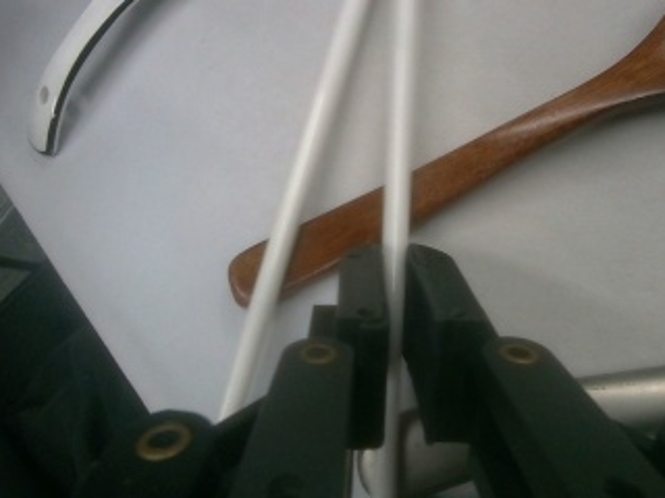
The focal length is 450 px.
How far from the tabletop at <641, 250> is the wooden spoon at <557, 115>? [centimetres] 3.5
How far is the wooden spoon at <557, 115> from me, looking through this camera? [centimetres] 9.8
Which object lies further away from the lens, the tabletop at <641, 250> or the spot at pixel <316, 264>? spot at pixel <316, 264>
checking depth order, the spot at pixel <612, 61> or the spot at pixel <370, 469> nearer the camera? spot at pixel <370, 469>
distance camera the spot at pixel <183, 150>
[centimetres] 15.0
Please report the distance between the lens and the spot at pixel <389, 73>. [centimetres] 12.9
